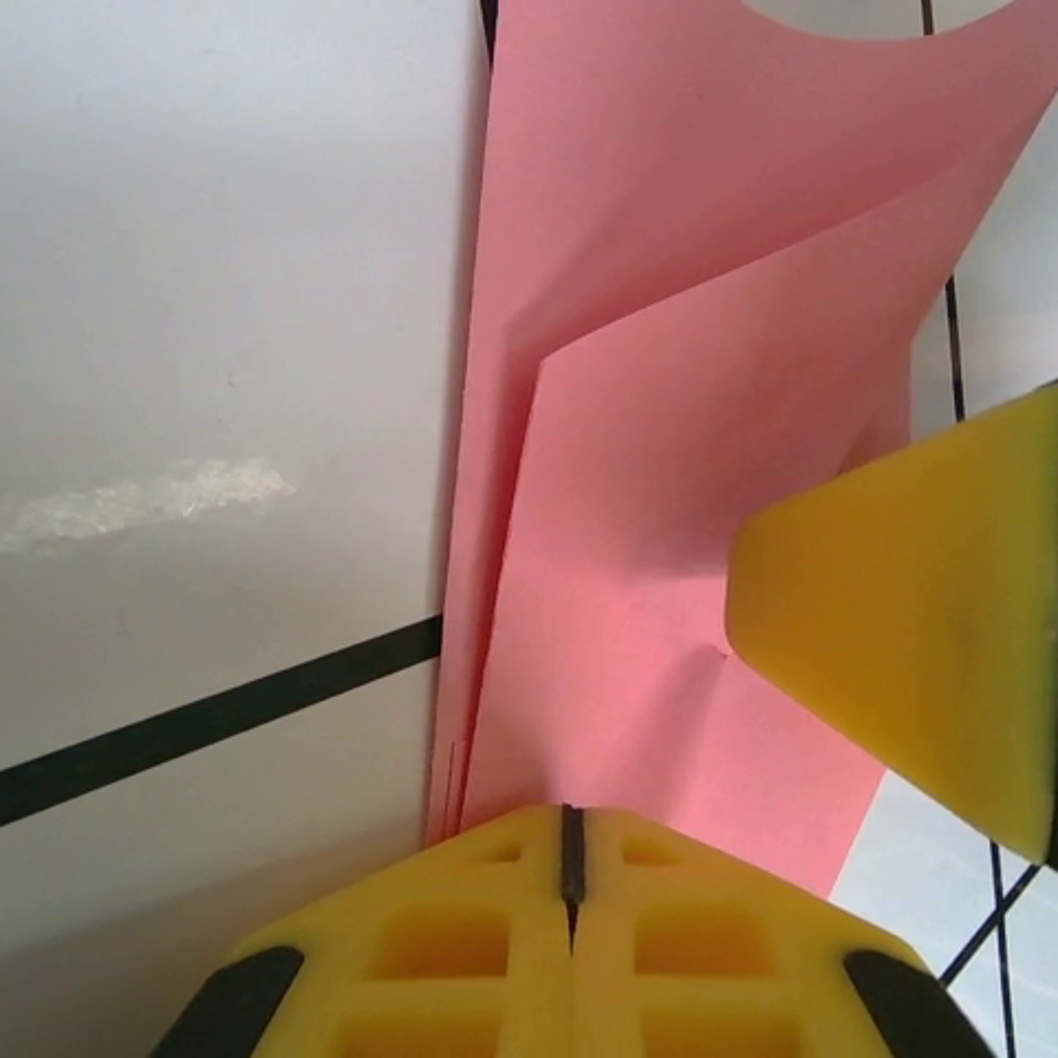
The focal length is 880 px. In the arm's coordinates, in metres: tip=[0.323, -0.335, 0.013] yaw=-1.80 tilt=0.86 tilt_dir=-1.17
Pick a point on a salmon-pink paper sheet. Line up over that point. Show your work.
Salmon-pink paper sheet: at (732, 203)
Spot straight below the gripper: (542, 839)
Offset right in the picture ≈ 0.032 m
Offset up in the picture ≈ 0.078 m
Picture right, in the arm's axes = (cos(yaw), sin(yaw)) = (cos(-1.80), sin(-1.80)) = (-0.227, -0.974)
Picture up, in the arm's axes = (-sin(yaw), cos(yaw)) = (0.974, -0.227)
Move = offset right * picture right + offset up * picture up = 0.032 * (-0.227, -0.974) + 0.078 * (0.974, -0.227) = (0.069, -0.049) m
Goal = tip + move = (0.323, -0.335) + (0.069, -0.049) = (0.392, -0.384) m
Distance to move = sqrt(0.069^2 + (-0.049)^2) = 0.085 m
Lined up before the move (within 0.02 m)? 0.085 >= 0.02, so no
